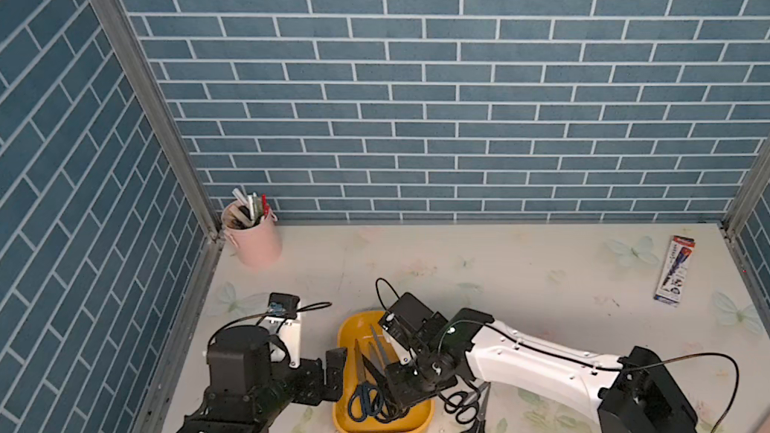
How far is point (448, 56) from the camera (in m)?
0.963
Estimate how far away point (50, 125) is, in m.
0.774
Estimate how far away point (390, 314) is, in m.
0.734
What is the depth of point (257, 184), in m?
1.187
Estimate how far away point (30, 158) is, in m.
0.732
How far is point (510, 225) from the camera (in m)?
1.273
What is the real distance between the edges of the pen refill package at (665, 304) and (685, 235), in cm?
18.8
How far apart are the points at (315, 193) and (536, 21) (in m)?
0.585
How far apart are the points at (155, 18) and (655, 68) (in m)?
0.861
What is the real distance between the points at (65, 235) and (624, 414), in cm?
80.1
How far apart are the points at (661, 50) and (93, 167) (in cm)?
95.9
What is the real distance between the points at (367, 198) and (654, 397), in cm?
80.7
